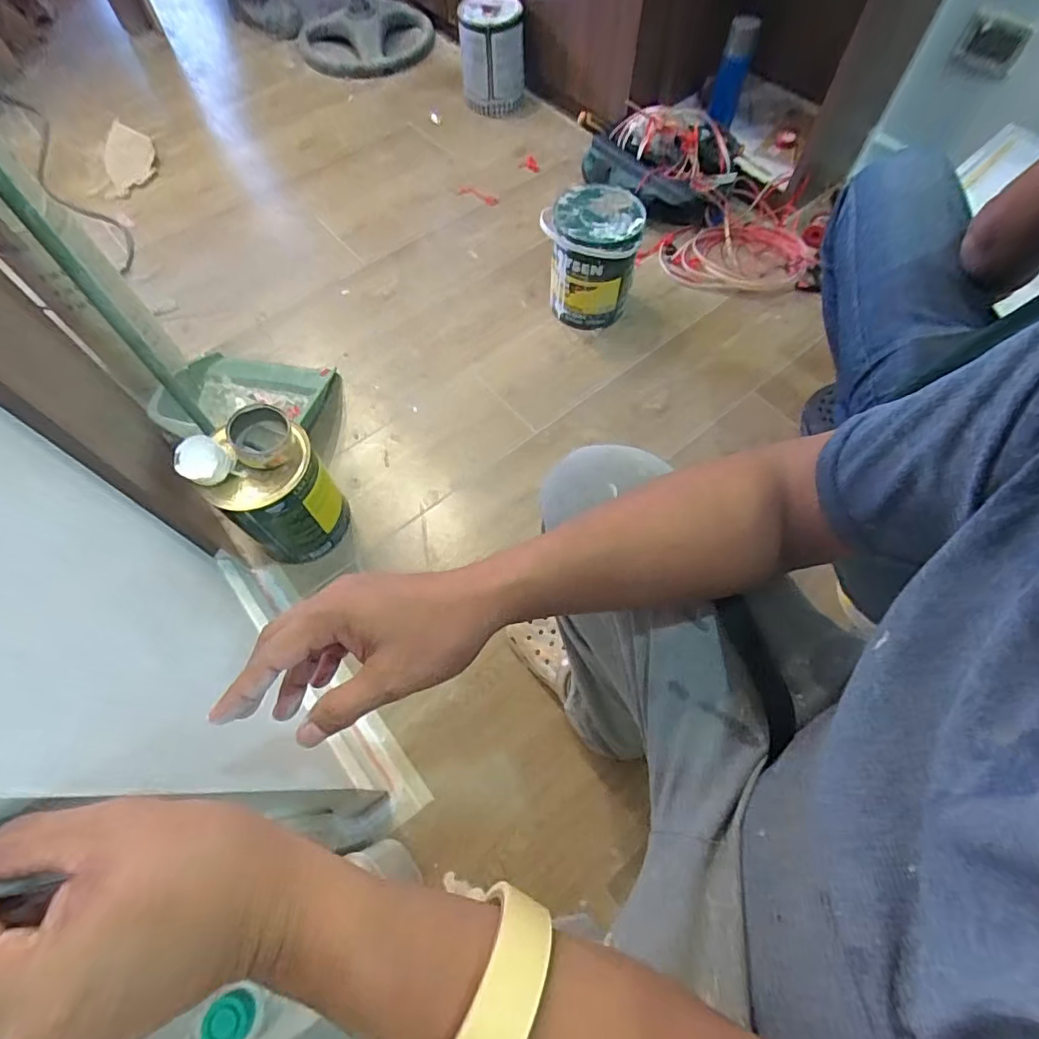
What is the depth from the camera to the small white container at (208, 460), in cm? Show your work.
Edges: (173, 460), (236, 460)
Actual size across the view ≈ 8.8 cm
Apparent size = 236 − 173 = 63 px
Focal length ≈ 540 px
Distance from the camera = focal length × actual size / apparent size = 540 × 8.8 / 63 = 75.4 cm
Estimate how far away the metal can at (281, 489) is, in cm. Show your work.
Edges: (218, 430), (335, 547)
Actual size across the view ≈ 26.3 cm
Apparent size = √((335 − 218)² + (547 − 430)²) = 165 px
Distance from the camera = focal length × actual size / apparent size = 540 × 26.3 / 165 = 86.1 cm
